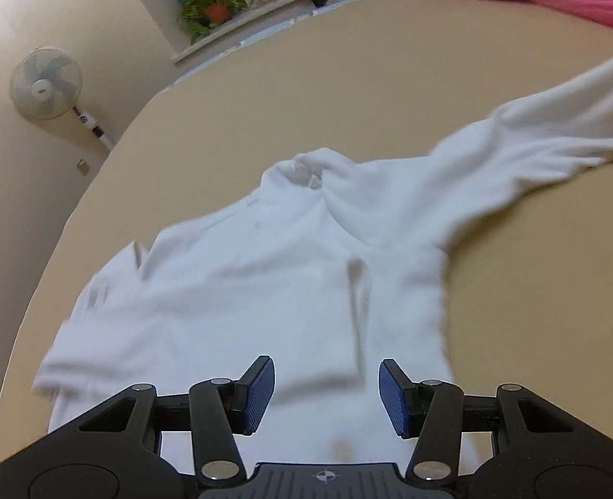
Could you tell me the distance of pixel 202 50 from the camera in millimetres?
1747

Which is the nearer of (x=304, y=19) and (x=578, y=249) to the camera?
(x=578, y=249)

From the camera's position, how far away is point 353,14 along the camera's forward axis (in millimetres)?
955

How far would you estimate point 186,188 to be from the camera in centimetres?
56.9

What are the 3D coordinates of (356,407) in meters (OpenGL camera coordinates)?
(0.031, -0.099, -0.210)

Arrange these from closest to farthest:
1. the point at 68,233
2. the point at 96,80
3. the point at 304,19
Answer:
the point at 68,233 < the point at 304,19 < the point at 96,80

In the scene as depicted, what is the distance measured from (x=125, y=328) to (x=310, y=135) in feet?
1.176

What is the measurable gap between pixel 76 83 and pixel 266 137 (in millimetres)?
1668

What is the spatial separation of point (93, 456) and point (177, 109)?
109.9 centimetres

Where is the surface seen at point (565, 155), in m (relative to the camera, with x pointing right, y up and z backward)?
(0.243, 0.096, -0.270)

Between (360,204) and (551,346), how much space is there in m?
0.203

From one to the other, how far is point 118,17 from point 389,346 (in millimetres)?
2157

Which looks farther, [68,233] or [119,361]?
[68,233]

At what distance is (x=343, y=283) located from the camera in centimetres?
27.6

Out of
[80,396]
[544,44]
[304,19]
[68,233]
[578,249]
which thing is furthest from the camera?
[304,19]

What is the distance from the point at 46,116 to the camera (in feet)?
4.979

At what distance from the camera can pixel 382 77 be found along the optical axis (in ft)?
1.796

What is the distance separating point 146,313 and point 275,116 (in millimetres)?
400

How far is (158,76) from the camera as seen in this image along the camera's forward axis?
1.790 metres

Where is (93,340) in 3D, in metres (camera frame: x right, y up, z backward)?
(-0.269, -0.107, -0.385)

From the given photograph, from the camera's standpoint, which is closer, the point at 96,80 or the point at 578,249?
the point at 578,249

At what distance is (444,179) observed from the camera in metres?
0.303

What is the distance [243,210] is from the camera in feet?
1.422
